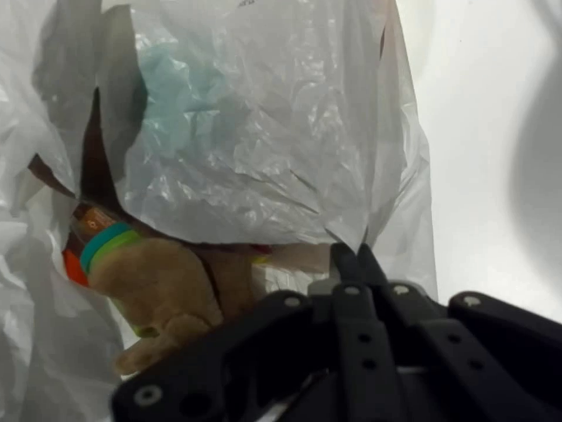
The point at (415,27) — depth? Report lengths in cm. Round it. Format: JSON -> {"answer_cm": 26}
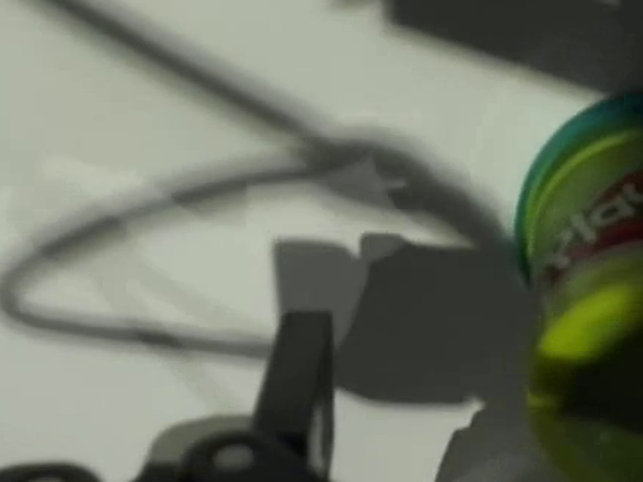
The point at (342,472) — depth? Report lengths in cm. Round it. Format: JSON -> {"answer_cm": 23}
